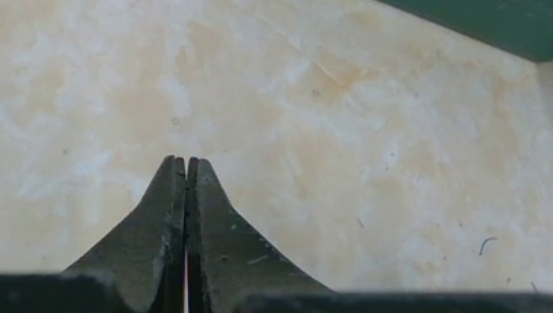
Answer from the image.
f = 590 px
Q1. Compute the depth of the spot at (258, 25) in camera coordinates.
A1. Relative to the camera, the spot at (258, 25) sits at a depth of 0.366 m.

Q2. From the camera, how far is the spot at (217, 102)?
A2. The camera sees the spot at (217, 102) at a depth of 0.336 m.

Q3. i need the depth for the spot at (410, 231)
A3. From the look of it, the spot at (410, 231) is 0.391 m from the camera.

